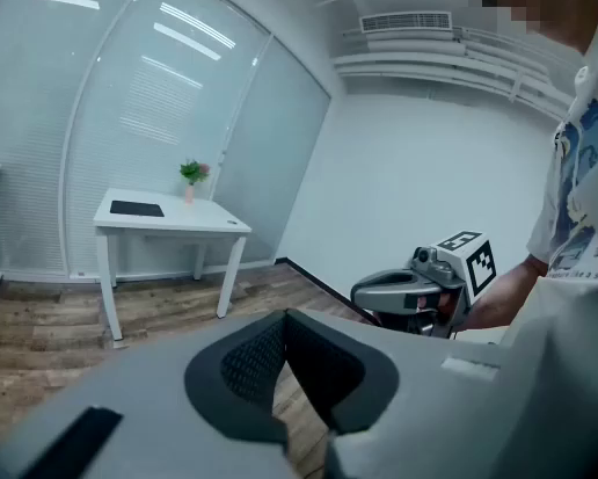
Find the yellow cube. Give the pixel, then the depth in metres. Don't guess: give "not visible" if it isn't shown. not visible
Is the separation between the point at (373, 174) and the camera under 0.9 metres? (Y/N) N
Point to the small potted plant. Don't guess: give "not visible" if it isn't shown. (191, 172)
